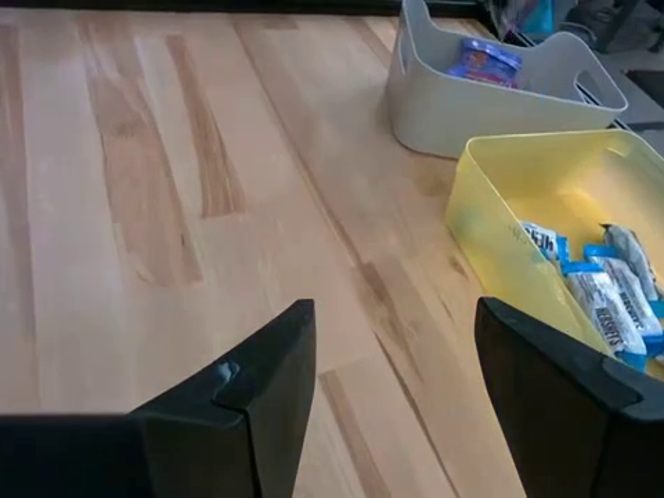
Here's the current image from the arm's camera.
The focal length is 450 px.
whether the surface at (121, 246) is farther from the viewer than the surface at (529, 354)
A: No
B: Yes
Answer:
B: Yes
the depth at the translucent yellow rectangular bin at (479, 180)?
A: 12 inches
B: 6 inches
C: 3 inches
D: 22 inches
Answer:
A: 12 inches
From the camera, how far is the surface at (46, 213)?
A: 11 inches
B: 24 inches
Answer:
A: 11 inches
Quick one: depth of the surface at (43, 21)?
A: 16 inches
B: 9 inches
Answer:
A: 16 inches
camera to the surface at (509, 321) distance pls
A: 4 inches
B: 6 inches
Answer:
A: 4 inches
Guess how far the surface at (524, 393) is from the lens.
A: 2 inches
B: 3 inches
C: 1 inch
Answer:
B: 3 inches
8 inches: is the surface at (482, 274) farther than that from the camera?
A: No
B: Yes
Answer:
B: Yes
